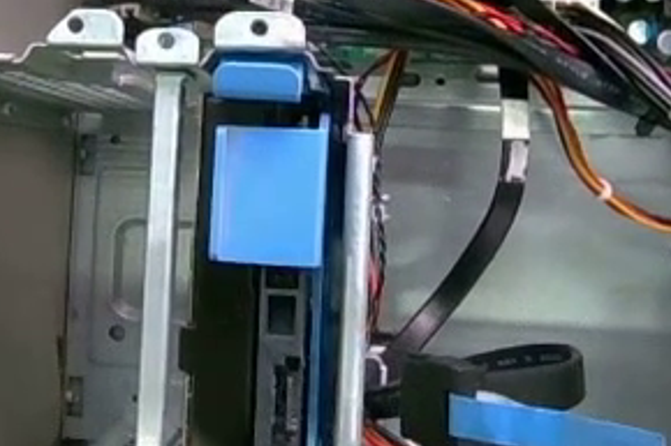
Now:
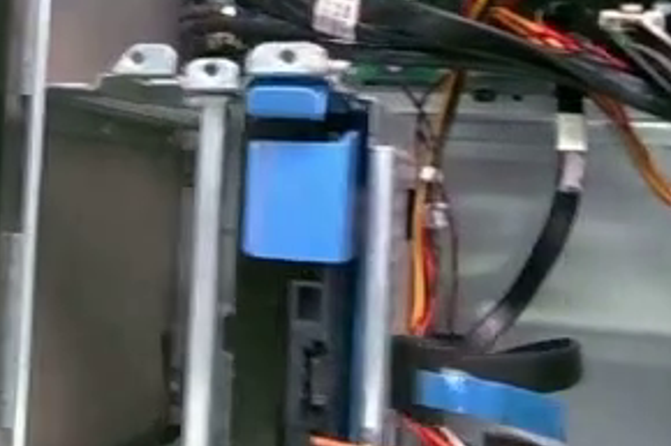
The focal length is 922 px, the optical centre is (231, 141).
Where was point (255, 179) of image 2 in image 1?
[222, 170]
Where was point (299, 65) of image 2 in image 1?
[273, 39]
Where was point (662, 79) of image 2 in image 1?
[614, 66]
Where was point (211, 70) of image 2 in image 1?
[166, 42]
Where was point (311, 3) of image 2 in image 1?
out of view
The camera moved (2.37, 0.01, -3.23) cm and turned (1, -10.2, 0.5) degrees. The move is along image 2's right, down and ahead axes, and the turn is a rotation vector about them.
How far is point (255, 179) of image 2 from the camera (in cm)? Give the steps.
Same point in image 1: (222, 170)
Lens distortion: small
With the camera's turn undone = (222, 170) rotated by (-1, 10.2, -0.5) degrees = (388, 186)
Disparity in x = 388 - 255 = 133 px
Pixels from centre = 388 - 231 = 157 px
Depth = (focal length * move right - pixels from centre * move ahead) / disparity = (922 * 2.37 - 157 * (-3.23)) / 133 = (2185.14 - (-507.11)) / 133 = 2692.25 / 133 = 20.2 cm
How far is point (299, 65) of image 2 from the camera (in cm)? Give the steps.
Same point in image 1: (273, 39)
Lens distortion: small
With the camera's turn undone = (273, 39) rotated by (-1, 10.2, -0.5) degrees = (440, 52)
Disparity in x = 440 - 299 = 141 px
Pixels from centre = 440 - 231 = 209 px
Depth = (focal length * move right - pixels from centre * move ahead) / disparity = (922 * 2.37 - 209 * (-3.23)) / 141 = (2185.14 - (-675.07)) / 141 = 2860.21 / 141 = 20.3 cm
